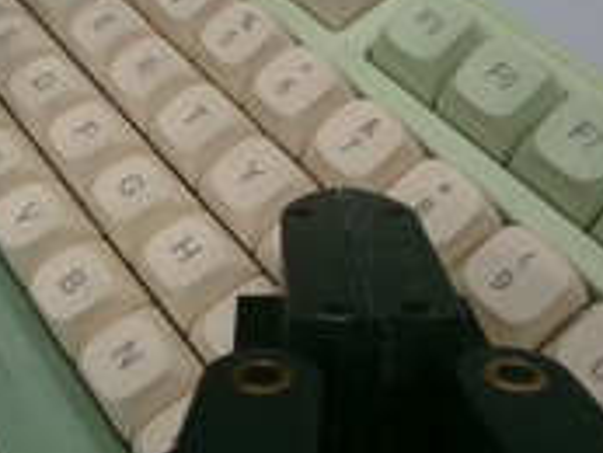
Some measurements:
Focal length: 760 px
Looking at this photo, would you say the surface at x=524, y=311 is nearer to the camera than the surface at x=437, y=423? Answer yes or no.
no
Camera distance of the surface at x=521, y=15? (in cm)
19.8 cm
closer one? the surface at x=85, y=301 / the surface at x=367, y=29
the surface at x=85, y=301
